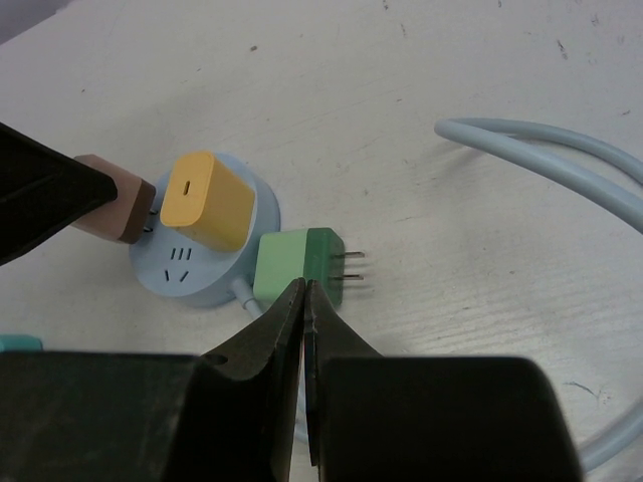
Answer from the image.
After trading the spots of the green plug located at [311, 253] and the yellow plug located at [208, 201], which way would the green plug located at [311, 253] have moved in the picture, left or right? left
Sweeping your eyes across this photo in one direction, from which side, right or left, should you start so that the yellow plug located at [208, 201] is seen before the green plug located at [311, 253]? left
